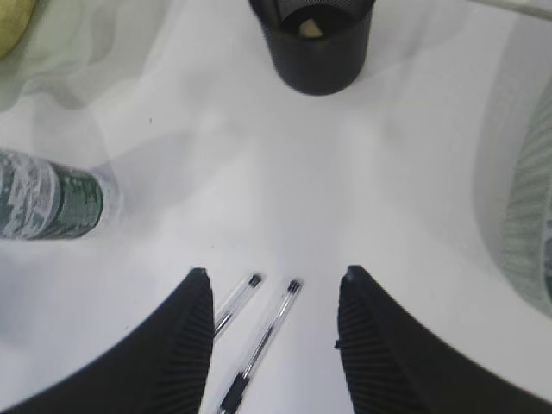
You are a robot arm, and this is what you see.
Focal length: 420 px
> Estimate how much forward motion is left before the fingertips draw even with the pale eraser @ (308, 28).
about 27.8 centimetres
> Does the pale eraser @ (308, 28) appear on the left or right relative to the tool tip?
right
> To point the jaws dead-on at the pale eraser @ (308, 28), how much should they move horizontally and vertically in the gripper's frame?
right: 3.5 centimetres, up: 5.1 centimetres
